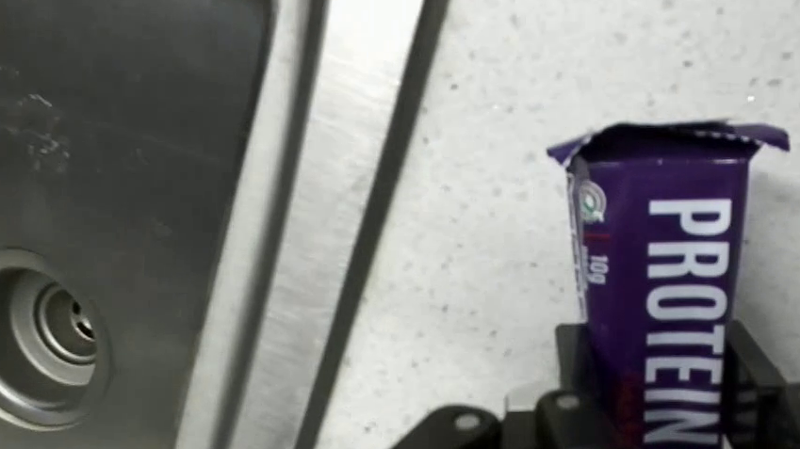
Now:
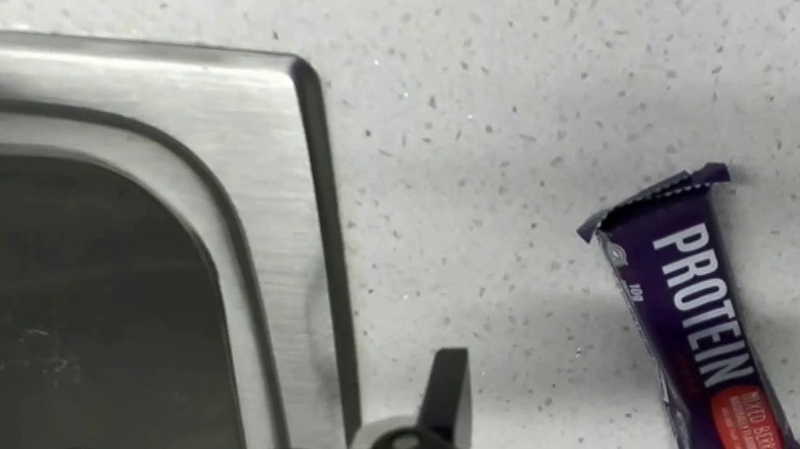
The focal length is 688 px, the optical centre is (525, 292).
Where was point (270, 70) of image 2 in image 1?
out of view
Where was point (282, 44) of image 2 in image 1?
out of view
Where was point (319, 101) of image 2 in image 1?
out of view
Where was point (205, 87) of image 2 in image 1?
out of view
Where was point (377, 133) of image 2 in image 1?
out of view
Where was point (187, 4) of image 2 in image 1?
out of view
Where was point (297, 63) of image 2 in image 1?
out of view
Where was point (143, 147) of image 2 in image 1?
out of view
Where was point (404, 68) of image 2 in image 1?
out of view
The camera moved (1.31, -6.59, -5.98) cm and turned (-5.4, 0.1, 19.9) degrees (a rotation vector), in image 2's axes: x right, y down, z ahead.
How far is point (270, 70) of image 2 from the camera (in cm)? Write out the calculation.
In image 1: out of view, so can't triangulate
Estimated depth ≈ 21.6 cm
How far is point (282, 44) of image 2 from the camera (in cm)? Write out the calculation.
In image 1: out of view, so can't triangulate
Estimated depth ≈ 21.7 cm
